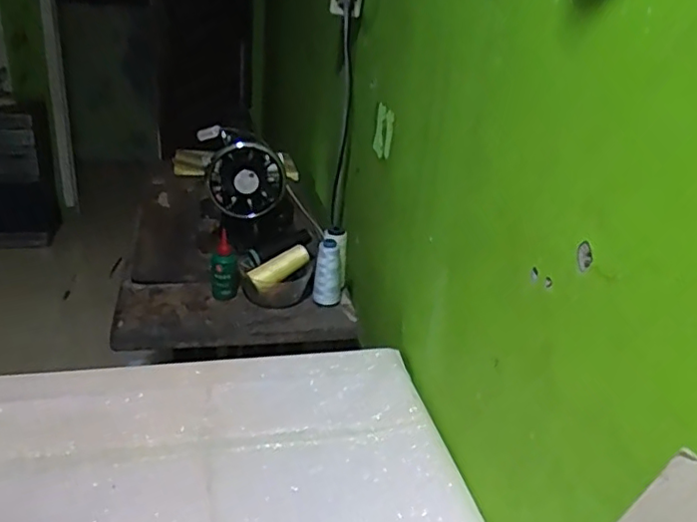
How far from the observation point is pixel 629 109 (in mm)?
425

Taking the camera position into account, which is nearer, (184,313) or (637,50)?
(637,50)

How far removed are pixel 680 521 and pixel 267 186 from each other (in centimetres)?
81.4

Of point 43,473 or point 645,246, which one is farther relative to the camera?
point 43,473

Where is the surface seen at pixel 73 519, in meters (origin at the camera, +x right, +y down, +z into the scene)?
(-0.282, 0.265, 0.628)

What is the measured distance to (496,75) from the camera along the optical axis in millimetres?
612

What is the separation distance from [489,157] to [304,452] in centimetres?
40.6

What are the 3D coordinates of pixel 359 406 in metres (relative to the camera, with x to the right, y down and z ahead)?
(0.014, 0.191, 0.802)

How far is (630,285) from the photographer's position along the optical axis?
428mm

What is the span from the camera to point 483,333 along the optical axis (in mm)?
655

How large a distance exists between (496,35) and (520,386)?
34.1 cm

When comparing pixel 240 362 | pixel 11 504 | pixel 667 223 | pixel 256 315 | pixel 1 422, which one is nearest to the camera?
pixel 667 223

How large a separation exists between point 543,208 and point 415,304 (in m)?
0.390

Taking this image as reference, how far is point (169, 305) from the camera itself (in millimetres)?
1006

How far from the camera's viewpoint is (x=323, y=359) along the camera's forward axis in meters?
0.882

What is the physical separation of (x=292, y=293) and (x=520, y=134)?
52.9 cm

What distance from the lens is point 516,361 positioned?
0.594 meters

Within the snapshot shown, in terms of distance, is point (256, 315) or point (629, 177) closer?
point (629, 177)

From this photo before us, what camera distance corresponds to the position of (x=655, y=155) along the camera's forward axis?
40.7cm

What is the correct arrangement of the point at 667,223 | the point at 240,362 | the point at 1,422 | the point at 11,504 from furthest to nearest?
the point at 240,362, the point at 1,422, the point at 11,504, the point at 667,223

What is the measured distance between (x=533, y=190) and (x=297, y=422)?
0.418 meters

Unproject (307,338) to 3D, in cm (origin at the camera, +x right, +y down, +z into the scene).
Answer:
(-6.5, 12.3, 97.8)

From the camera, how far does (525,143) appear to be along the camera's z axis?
1.819 feet
